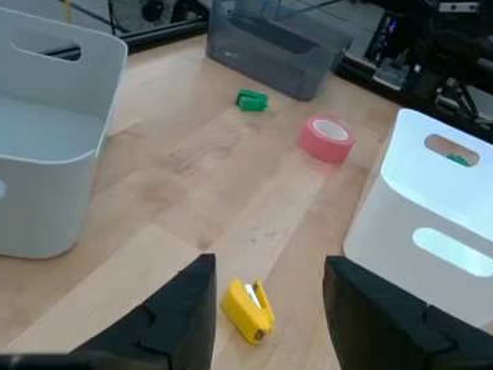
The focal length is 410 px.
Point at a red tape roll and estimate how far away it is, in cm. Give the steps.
Pixel: (325, 138)
Edges: (302, 128), (349, 152)
Size in pixels = sqrt((349 - 302)^2 + (152 - 128)^2) = 53 px
Actual size ≈ 5.9 cm
Distance = focal length * actual size / size in pixels = 410 * 5.9 / 53 = 45.6 cm
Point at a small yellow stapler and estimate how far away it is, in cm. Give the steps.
Pixel: (245, 300)
Edges: (232, 282), (266, 333)
Size in pixels = sqrt((266 - 232)^2 + (333 - 282)^2) = 61 px
Actual size ≈ 3.8 cm
Distance = focal length * actual size / size in pixels = 410 * 3.8 / 61 = 25.5 cm
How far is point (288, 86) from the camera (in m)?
0.56
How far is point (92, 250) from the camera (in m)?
0.27
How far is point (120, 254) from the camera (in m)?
0.27
